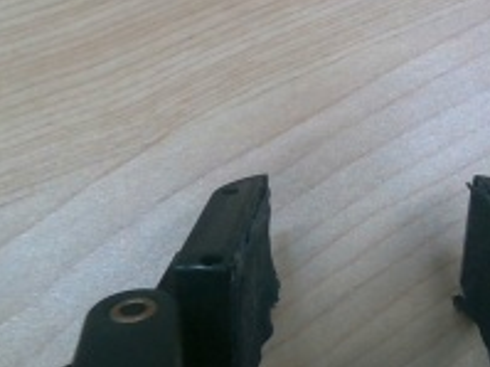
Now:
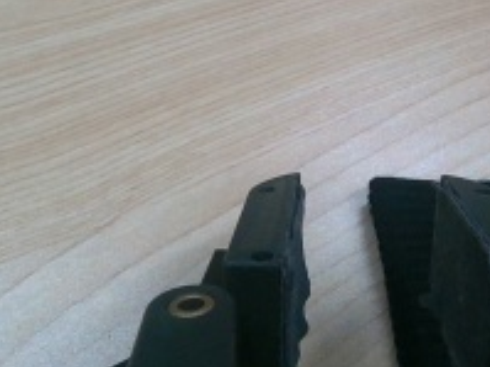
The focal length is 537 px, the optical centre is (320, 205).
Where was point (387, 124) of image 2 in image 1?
[479, 30]
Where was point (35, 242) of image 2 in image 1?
[80, 159]
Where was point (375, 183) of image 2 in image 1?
moved
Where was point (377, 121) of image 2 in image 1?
[467, 27]
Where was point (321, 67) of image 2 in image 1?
out of view
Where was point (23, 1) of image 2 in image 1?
out of view
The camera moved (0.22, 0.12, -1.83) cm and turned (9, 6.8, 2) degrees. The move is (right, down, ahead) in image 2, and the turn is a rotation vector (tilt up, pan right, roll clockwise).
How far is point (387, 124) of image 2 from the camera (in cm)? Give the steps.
In image 1: (479, 30)
Lens distortion: small
Corrected for the turn = (479, 30) rotated by (-9, -6.8, -2) degrees = (403, 119)
Disparity in x = 403 - 387 = 16 px
Pixels from centre = 403 - 320 = 83 px
Depth = (focal length * move right - pixels from centre * move ahead) / disparity = (537 * 0.22 - 83 * (-1.83)) / 16 = (118.14 - (-151.89)) / 16 = 270.03 / 16 = 16.9 cm
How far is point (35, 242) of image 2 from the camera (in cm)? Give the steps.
In image 1: (80, 159)
Lens distortion: small
Corrected for the turn = (80, 159) rotated by (-9, -6.8, -2) degrees = (-1, 253)
Disparity in x = -1 - 35 = -36 px
Pixels from centre = -1 - 320 = -321 px
Depth = (focal length * move right - pixels from centre * move ahead) / disparity = (537 * 0.22 - (-321) * (-1.83)) / (-36) = (118.14 - 587.43) / (-36) = -469.29 / (-36) = 13.0 cm
